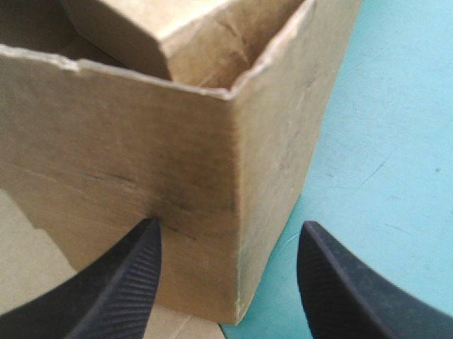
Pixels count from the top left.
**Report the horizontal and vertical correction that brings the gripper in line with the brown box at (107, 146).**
left 3.4 cm; up 4.0 cm

